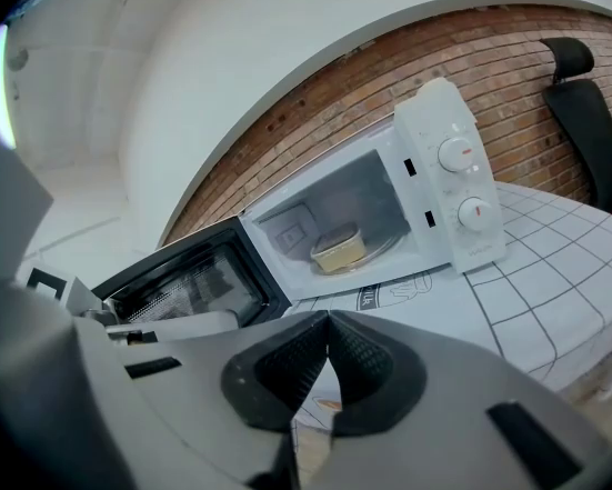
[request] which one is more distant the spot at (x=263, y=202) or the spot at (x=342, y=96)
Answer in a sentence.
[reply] In this photo, of the spot at (x=263, y=202) and the spot at (x=342, y=96), the more distant one is the spot at (x=342, y=96).
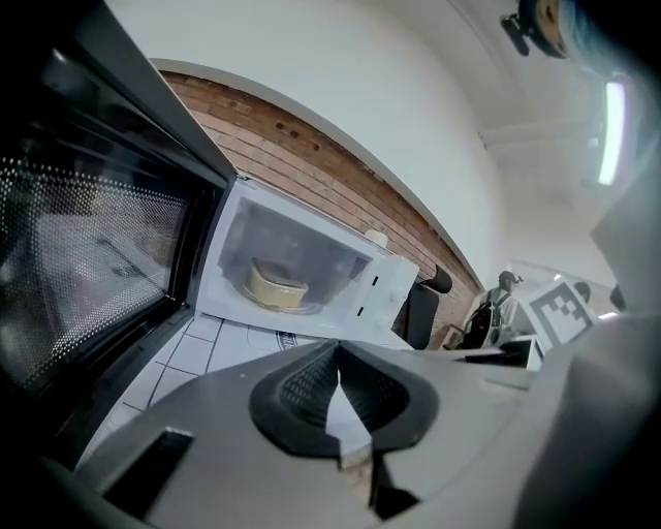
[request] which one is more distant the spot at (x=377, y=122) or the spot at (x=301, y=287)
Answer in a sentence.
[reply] In this photo, of the spot at (x=377, y=122) and the spot at (x=301, y=287), the more distant one is the spot at (x=377, y=122).
